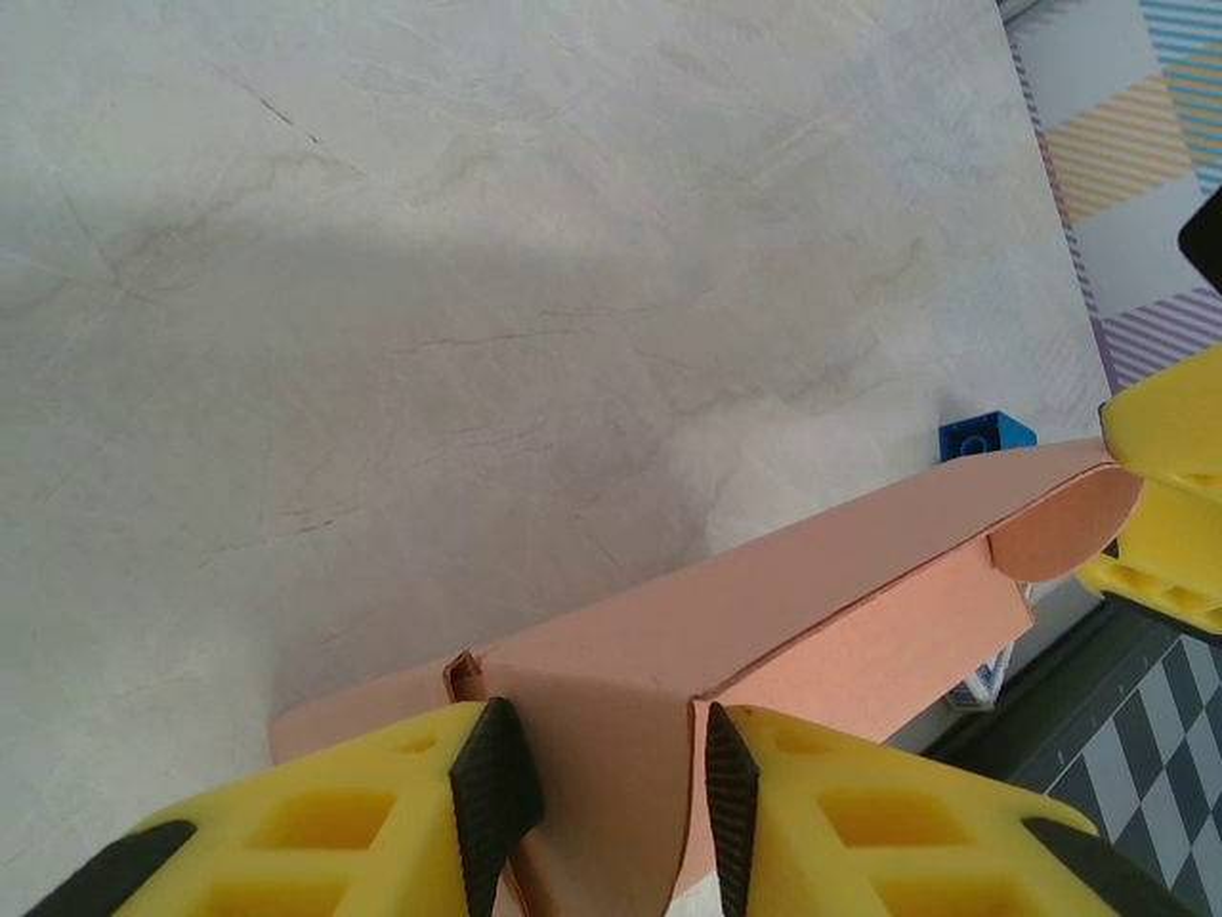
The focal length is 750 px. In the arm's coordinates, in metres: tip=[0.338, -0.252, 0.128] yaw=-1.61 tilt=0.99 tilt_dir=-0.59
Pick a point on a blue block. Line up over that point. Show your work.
Blue block: at (995, 430)
Going straight down, the gripper lands at: (313, 737)
Error right in the image ≈ 0.301 m
Error up in the image ≈ 0.135 m
Image right, in the arm's axes = (cos(yaw), sin(yaw)) = (cos(-1.61), sin(-1.61)) = (-0.039, -0.999)
Image up, in the arm's axes = (-sin(yaw), cos(yaw)) = (0.999, -0.039)
Move = error right · image right + error up · image up = 0.301 · (-0.039, -0.999) + 0.135 · (0.999, -0.039) = (0.123, -0.306) m
New position = tip + move = (0.338, -0.252) + (0.123, -0.306) = (0.461, -0.558) m
Length of the move = √(0.123² + (-0.306)²) = 0.330 m
Lined up to begin with (within 0.02 m)? 0.330 ≥ 0.02, so no
